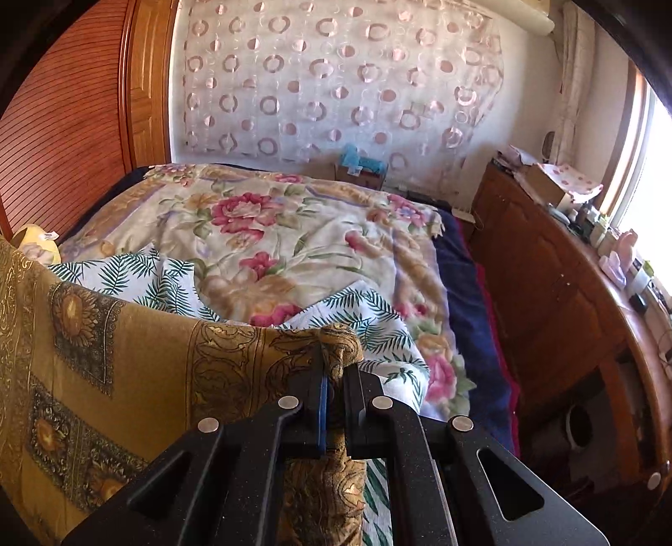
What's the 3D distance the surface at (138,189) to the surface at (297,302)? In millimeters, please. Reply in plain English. Straight-line distance, the surface at (138,189) to the surface at (297,302): 864 millimeters.
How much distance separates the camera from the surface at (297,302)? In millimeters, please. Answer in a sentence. Along the camera's viewing axis, the surface at (297,302) is 613 millimeters out.
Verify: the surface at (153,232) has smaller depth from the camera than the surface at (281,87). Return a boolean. True
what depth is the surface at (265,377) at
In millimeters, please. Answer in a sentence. In this image, the depth of the surface at (265,377) is roughly 118 millimeters.
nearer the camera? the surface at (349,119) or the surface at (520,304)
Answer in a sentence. Of the two, the surface at (349,119) and the surface at (520,304), the one nearest the camera is the surface at (520,304).
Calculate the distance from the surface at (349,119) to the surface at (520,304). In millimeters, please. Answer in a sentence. The distance separating the surface at (349,119) and the surface at (520,304) is roughly 1488 millimeters.
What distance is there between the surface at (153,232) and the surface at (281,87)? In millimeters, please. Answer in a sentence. distance from the surface at (153,232) to the surface at (281,87) is roughly 1293 millimeters
